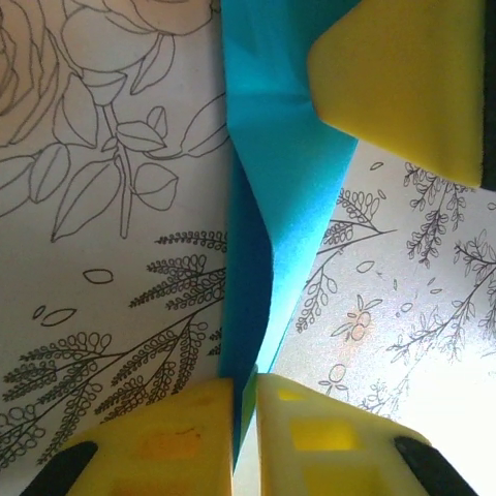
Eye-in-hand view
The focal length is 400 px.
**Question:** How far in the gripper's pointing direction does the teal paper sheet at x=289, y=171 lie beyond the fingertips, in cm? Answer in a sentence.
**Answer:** In the gripper's forward direction, the gap from the tips to the teal paper sheet at x=289, y=171 measures 1.6cm.

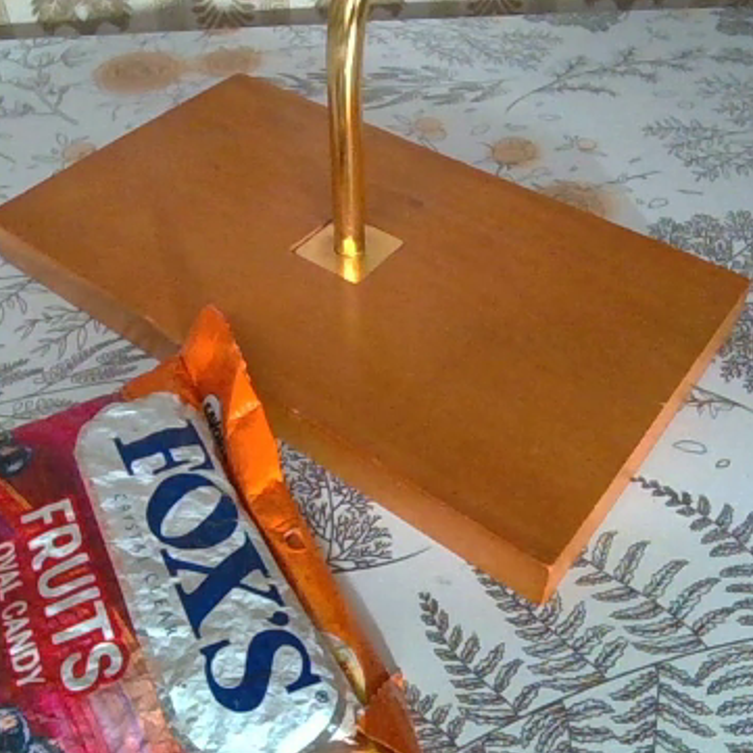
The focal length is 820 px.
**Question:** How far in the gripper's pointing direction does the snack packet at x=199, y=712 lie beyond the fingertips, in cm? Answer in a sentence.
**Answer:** In the gripper's forward direction, the gap from the tips to the snack packet at x=199, y=712 measures 3.5cm.

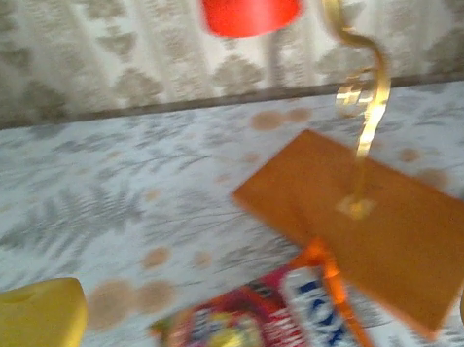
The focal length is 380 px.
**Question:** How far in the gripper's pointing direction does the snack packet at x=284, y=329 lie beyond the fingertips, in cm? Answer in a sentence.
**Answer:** In the gripper's forward direction, the gap from the tips to the snack packet at x=284, y=329 measures 11.6cm.

